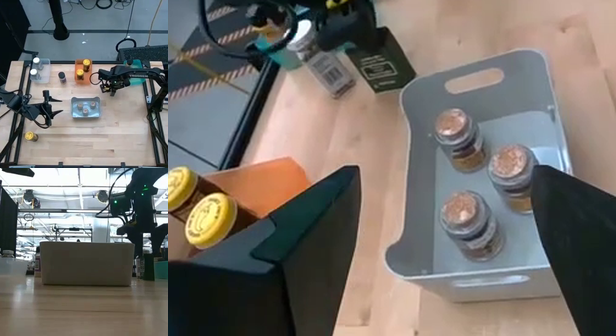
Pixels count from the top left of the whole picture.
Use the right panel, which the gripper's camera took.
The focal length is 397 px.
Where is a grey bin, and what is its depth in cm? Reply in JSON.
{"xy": [422, 116], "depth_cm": 40.1}
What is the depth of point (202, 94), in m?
2.71
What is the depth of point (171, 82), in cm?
309.4
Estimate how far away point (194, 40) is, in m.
3.46
